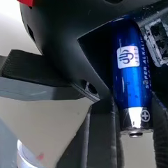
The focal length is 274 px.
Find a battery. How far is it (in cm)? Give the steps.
Location: (130, 84)
Edges: (113, 77), (150, 75)
Apparent size = √((150 - 113)² + (77 - 75)²) = 37 px
Real size ≈ 1.3 cm
Depth = focal length × real size / apparent size = 274 × 1.3 / 37 = 9.6 cm
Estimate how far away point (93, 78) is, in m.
0.104
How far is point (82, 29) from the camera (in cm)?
10.0
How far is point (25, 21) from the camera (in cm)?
12.9
